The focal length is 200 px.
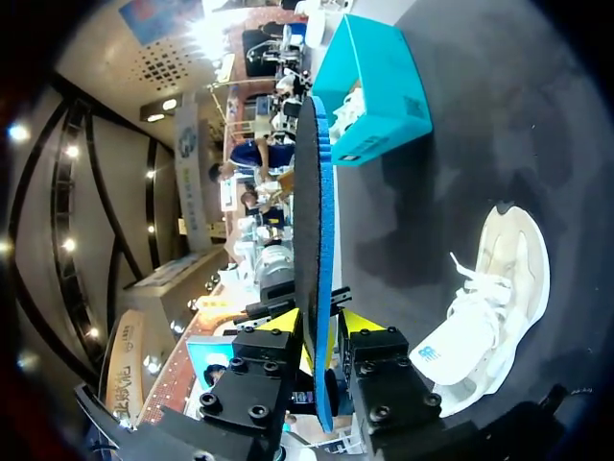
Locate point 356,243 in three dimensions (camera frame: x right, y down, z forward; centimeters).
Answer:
(12.9, 2.6, 72.3)

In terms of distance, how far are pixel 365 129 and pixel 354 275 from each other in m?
0.559

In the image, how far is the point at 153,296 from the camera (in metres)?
3.490

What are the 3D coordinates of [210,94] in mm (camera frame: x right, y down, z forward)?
(-3287, -4229, 4248)

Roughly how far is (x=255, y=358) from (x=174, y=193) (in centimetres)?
795.6

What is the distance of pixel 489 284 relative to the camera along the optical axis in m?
0.142

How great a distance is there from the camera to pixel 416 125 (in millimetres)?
288

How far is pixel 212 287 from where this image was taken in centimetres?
565.5

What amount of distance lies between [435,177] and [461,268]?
19.7 cm

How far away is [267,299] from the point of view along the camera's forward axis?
0.705 ft

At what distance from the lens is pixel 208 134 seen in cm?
539.2

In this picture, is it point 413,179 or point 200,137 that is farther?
point 200,137

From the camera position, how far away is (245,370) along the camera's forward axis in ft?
0.217

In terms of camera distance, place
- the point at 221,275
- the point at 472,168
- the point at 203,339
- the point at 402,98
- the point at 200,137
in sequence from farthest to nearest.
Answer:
the point at 200,137 > the point at 221,275 > the point at 203,339 > the point at 402,98 > the point at 472,168

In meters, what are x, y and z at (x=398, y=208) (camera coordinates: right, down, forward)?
(0.182, -0.064, 0.445)

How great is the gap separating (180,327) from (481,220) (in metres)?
5.548

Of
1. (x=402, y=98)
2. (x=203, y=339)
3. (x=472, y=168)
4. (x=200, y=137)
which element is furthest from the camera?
(x=200, y=137)

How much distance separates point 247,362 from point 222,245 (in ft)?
24.635

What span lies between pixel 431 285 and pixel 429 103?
355mm

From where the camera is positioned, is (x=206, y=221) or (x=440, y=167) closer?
(x=440, y=167)

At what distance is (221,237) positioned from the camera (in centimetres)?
657.2

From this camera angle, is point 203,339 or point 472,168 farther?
point 203,339

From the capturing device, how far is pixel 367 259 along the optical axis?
634mm
